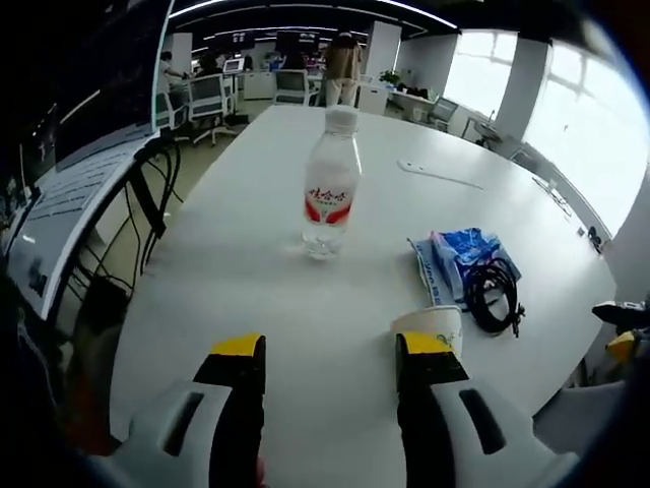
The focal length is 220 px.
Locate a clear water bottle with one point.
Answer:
(330, 183)

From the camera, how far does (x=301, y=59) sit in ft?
5.79

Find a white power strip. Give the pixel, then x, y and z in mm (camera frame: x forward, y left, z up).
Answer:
(437, 174), at (505, -282, 181)

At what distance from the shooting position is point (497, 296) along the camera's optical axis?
0.24 meters

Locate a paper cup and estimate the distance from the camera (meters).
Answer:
[430, 327], 0.157 meters

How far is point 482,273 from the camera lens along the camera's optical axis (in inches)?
9.53

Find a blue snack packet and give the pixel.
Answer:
[462, 254]

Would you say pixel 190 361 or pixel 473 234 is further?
pixel 473 234

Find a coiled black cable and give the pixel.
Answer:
(494, 294)

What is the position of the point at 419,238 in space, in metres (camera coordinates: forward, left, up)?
(0.319, -0.139, 0.006)

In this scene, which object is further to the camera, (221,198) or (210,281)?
(221,198)

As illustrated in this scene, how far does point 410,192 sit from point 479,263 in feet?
0.70

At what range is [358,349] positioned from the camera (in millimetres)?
194

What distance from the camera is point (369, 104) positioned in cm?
256.6

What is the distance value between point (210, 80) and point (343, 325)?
9.155 feet

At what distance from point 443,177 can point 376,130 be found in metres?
0.33

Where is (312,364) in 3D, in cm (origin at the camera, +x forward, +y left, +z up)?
(17.9, 1.8, -11.6)

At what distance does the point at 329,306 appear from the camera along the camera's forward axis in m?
0.23

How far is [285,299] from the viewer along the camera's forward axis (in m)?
0.22

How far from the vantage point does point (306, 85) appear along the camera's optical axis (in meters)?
2.00

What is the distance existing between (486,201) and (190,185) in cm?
210.4

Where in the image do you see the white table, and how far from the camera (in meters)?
[253,294], 0.221 meters

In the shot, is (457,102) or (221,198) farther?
(457,102)
